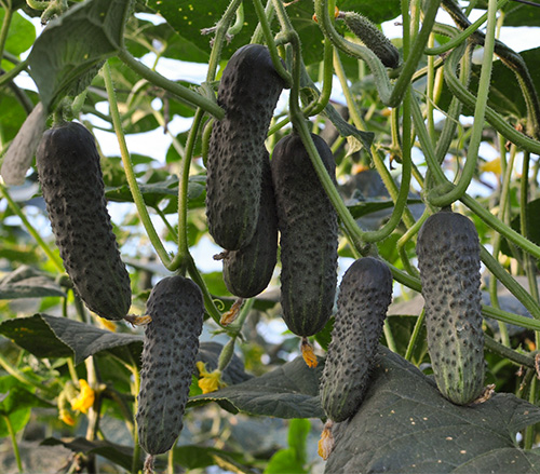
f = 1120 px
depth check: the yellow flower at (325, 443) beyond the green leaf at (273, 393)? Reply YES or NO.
NO.
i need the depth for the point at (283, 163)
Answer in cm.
The depth is 64.4 centimetres.
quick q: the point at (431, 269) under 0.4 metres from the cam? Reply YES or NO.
NO.
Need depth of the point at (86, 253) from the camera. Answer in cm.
60.2 centimetres, roughly.
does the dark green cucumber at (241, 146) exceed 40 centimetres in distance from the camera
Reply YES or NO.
YES.
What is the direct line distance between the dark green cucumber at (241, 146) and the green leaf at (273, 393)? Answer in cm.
~22.8 centimetres
